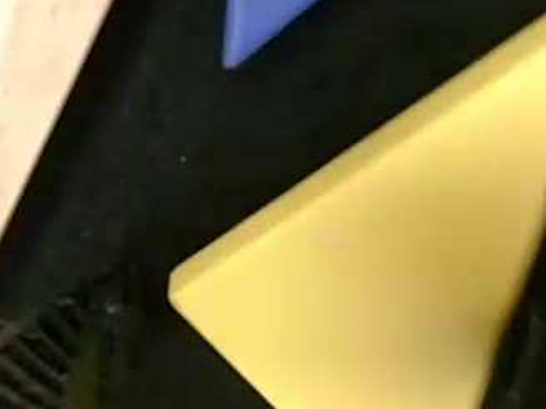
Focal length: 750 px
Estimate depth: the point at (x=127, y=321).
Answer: About 117 mm from the camera.
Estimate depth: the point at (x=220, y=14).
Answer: About 101 mm from the camera.
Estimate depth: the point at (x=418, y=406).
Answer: About 127 mm from the camera.
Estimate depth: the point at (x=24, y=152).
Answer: About 103 mm from the camera.
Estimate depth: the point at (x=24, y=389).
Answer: About 96 mm from the camera.
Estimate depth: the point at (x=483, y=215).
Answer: About 110 mm from the camera.
